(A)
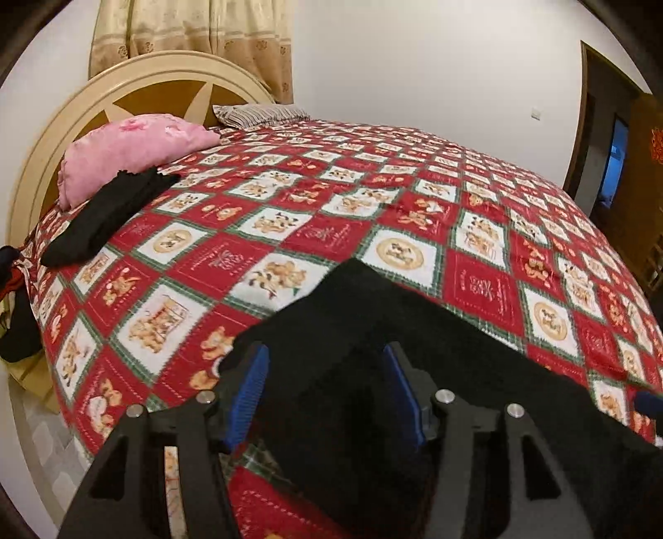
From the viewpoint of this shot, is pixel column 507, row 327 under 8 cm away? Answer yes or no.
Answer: no
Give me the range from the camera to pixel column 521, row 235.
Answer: 32.7 cm
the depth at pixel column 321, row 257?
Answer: 25.8 cm
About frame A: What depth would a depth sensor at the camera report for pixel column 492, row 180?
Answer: 57.6 cm
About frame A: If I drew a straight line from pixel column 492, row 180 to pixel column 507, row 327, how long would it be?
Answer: 60.6 cm
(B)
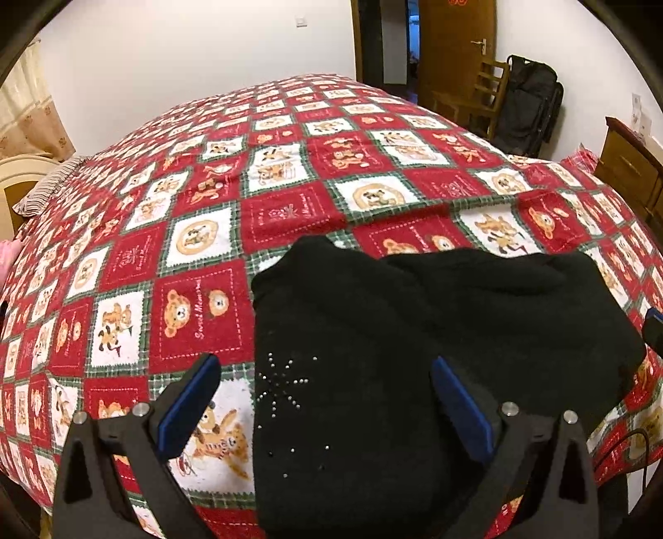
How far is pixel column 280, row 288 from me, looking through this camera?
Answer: 14.8 cm
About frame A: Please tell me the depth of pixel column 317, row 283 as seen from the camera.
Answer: 22.7 cm
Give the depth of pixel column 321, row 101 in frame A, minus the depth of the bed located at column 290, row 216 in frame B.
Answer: 155.2 cm
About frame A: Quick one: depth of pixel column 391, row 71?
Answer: 146.5 cm
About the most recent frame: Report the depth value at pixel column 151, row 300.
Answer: 19.5 cm
